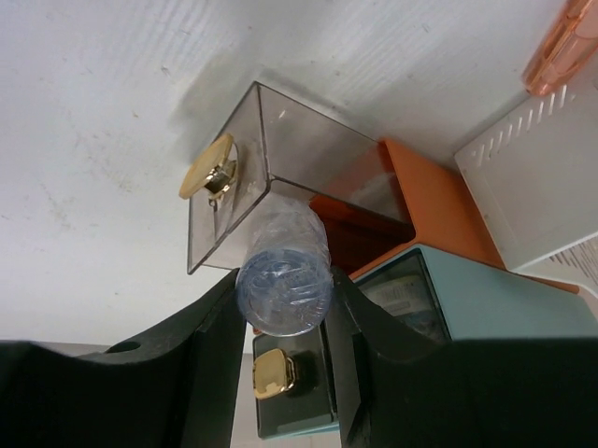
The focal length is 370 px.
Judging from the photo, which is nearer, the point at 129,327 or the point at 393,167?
the point at 393,167

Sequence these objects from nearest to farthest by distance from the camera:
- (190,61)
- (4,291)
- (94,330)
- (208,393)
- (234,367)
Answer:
(208,393)
(234,367)
(190,61)
(4,291)
(94,330)

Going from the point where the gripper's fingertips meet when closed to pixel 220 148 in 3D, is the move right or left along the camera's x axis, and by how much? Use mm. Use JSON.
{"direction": "left", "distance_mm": 32}

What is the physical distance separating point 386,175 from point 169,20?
128 mm

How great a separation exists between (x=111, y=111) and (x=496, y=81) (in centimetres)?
20.4

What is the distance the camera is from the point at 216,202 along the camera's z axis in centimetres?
17.6

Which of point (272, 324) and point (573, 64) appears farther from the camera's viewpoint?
point (573, 64)

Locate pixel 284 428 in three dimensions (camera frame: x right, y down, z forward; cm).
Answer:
(-1.0, 12.9, 23.3)

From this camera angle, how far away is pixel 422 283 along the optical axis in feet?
0.580

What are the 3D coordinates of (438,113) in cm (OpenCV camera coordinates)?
(8.1, -6.7, 21.6)

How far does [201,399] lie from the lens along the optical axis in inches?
3.06

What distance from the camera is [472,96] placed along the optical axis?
20.8cm

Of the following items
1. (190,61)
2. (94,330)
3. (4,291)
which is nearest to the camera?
(190,61)

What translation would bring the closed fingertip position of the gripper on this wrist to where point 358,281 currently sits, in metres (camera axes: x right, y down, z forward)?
(0.038, 0.012, 0.060)

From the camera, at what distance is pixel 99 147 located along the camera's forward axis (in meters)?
0.202

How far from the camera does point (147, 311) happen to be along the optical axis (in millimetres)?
419

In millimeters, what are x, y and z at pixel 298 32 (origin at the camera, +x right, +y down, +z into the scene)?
(-1, -86, 162)

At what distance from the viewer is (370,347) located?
0.069m

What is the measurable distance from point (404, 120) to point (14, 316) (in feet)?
1.399

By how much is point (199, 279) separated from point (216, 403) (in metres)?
0.287

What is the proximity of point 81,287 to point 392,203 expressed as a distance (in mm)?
304

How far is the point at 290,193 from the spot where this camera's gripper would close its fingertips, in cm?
4.0

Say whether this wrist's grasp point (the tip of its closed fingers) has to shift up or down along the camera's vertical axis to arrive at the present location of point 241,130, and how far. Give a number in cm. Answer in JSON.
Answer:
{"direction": "up", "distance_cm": 6.4}

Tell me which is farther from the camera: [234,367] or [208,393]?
[234,367]

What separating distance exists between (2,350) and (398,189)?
0.193 m

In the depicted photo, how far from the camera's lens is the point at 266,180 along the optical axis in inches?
5.51

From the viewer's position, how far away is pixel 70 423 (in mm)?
41
